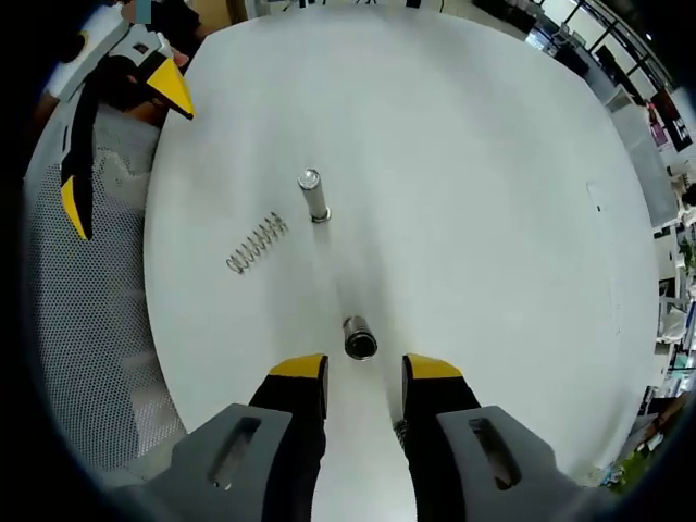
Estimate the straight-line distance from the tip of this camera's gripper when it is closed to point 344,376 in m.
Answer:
0.037

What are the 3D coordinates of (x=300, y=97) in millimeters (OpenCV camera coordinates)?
(-56, -159, 185)

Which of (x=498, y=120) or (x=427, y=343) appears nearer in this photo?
(x=427, y=343)

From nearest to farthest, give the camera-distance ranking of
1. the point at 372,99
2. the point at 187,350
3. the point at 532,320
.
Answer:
the point at 187,350, the point at 532,320, the point at 372,99

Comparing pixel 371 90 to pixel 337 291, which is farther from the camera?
pixel 371 90

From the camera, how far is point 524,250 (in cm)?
17.6

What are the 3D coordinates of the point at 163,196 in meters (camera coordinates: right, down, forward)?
(-0.190, -0.059, 0.161)

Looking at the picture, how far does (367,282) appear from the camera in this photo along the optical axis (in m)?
0.161

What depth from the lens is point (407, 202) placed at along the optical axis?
0.568 ft

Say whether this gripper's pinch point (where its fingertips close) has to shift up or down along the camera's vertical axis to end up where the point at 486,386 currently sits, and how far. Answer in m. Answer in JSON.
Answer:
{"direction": "down", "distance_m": 0.051}

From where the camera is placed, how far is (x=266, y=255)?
15.9cm

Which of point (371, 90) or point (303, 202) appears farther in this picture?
point (371, 90)

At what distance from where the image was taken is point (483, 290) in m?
0.166

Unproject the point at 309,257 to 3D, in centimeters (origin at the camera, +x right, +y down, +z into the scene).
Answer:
(-3.4, 0.0, 16.1)

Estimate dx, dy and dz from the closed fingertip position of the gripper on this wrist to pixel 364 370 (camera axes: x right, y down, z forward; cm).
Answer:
(0.1, 1.9, 2.6)

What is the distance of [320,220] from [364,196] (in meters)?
0.039

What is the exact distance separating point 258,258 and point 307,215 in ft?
0.158

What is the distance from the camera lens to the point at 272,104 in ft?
0.597

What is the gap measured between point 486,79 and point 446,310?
0.321 meters

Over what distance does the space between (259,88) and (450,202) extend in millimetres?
231

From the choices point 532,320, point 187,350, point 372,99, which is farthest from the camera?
point 372,99

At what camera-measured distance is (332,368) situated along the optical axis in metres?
0.150

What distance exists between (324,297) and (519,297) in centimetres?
16.9

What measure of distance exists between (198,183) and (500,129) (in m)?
0.321

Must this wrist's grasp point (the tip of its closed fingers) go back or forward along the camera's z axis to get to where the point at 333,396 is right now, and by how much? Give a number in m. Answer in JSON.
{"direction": "forward", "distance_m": 0.021}

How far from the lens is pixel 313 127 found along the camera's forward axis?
0.179 meters

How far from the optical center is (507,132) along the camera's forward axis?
199 mm
